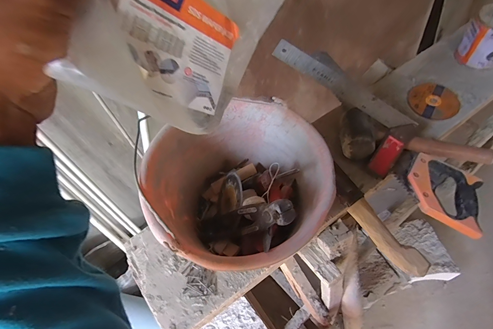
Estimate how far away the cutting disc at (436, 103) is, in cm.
60.8
